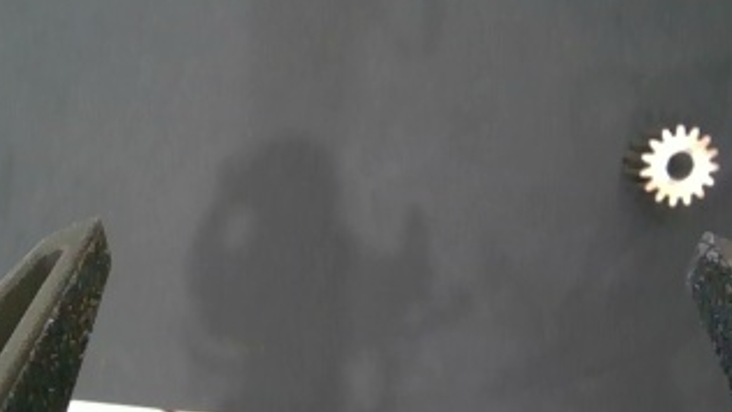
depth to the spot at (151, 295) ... 16 in
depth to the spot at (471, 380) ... 17 in
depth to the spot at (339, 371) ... 17 in
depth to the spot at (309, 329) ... 17 in
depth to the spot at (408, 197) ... 16 in
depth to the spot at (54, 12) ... 15 in
